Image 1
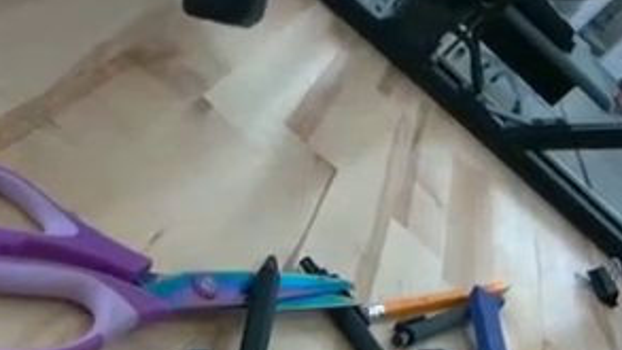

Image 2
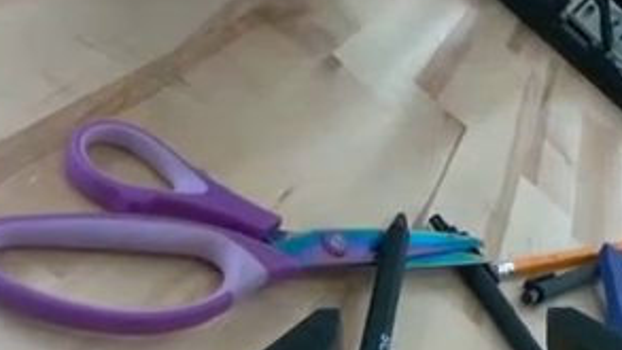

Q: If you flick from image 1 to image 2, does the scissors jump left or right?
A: right
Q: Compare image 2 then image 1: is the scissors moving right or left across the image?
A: left
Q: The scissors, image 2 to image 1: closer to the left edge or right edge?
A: left edge
